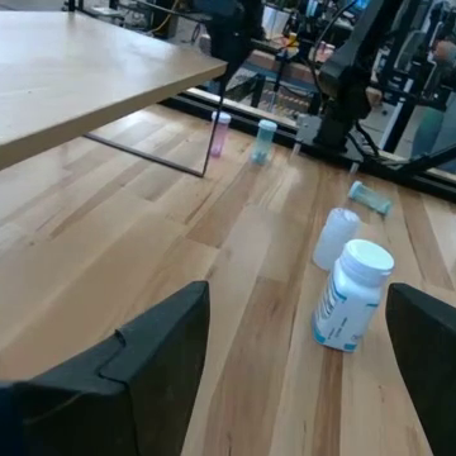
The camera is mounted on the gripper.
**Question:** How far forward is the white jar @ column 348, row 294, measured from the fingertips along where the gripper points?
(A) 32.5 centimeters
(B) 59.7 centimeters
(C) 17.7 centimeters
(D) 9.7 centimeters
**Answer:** C

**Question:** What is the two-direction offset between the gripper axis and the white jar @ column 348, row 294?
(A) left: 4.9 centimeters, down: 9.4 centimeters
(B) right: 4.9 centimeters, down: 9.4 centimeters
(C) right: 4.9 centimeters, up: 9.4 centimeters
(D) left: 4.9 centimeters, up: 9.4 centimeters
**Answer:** B

